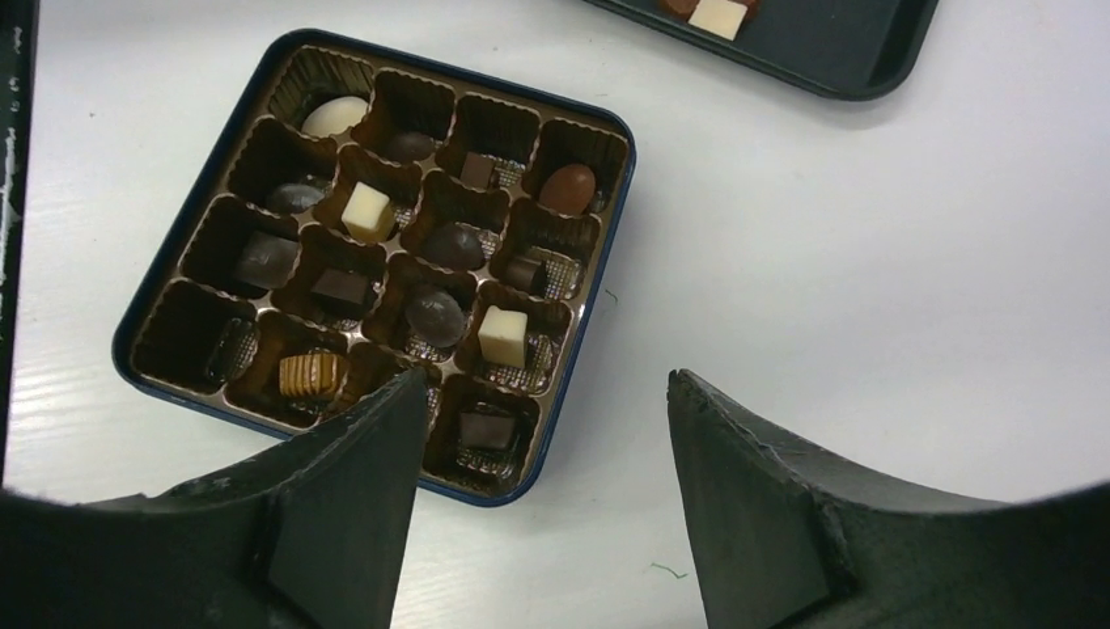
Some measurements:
(1) I'm about to grab the cream square at (503, 330). How wide is it in cm?
Solution: 2.0
(2) Find which of the brown gridded liner and the black tray at (838, 46) lies farther from the camera.
Solution: black tray
(3) Depth reading at the cream square at (503, 330) in cm?
Solution: 25.1
(4) What's the straight distance from the brown gridded liner at (221, 328) over to the black tray at (838, 46) in cm?
Solution: 37.6
